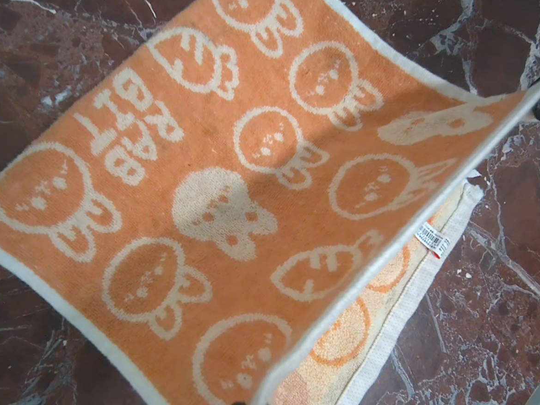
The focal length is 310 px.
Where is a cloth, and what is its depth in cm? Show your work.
Position in the image: (207, 208)
Endpoints: (93, 343), (388, 46)
Size in the image = sqrt((388 - 93)^2 + (343 - 46)^2) = 419 px
Physical size ≈ 25.5 cm
Distance = focal length * physical size / size in the image = 310 * 25.5 / 419 = 18.9 cm
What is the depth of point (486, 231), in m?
0.251
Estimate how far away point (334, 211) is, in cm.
17.9
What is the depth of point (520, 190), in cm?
26.5
